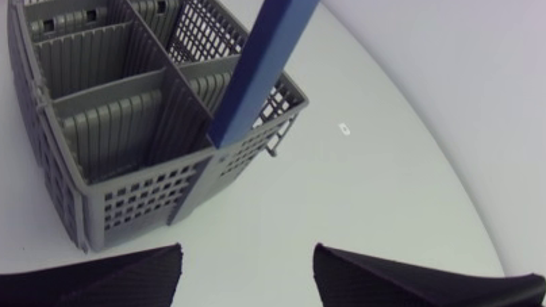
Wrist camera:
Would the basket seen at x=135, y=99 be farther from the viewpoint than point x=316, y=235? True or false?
False.
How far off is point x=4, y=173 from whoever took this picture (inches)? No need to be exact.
Approximately 7 inches.
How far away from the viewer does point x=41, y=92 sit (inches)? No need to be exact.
Close to 4 inches.
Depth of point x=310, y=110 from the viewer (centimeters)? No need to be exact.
Point x=310, y=110 sits about 40 centimeters away.
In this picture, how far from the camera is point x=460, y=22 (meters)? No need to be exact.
It's about 0.48 meters away.
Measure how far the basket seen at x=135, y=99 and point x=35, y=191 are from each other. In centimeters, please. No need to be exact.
12 centimeters
